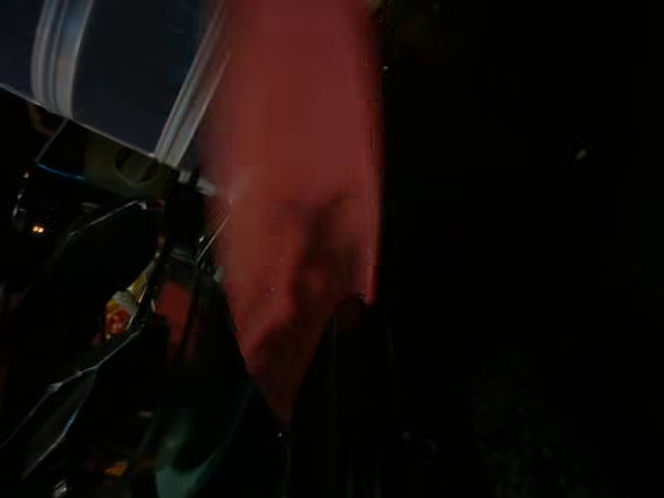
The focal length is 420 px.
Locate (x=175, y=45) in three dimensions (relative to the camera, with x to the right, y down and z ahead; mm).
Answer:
(-134, -171, 359)

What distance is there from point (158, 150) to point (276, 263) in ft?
0.988

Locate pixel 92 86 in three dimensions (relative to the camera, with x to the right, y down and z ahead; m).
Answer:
(-0.221, -0.145, 0.386)

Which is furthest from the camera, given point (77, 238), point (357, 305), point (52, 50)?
point (52, 50)

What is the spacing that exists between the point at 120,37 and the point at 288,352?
33.9cm

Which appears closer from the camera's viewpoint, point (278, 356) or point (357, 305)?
point (357, 305)

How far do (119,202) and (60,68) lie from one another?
311 millimetres

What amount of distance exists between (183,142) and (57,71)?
0.119m

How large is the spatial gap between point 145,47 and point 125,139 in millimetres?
101

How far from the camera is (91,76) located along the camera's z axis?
378mm

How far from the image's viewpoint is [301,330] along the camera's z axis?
14.7 centimetres

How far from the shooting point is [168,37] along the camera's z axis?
35.7 centimetres

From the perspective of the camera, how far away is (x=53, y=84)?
0.378 m

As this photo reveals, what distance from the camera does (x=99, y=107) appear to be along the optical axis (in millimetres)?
403

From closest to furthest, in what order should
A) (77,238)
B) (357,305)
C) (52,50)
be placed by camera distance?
(357,305) → (77,238) → (52,50)

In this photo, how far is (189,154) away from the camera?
1.386 ft

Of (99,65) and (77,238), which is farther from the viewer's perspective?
(99,65)

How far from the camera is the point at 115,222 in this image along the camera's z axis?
139mm

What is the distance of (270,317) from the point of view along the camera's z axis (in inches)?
6.39

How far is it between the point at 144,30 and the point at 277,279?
308 millimetres

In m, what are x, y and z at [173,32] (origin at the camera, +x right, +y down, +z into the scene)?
(-0.135, -0.180, 0.356)

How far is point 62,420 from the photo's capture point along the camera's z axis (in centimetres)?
11.2
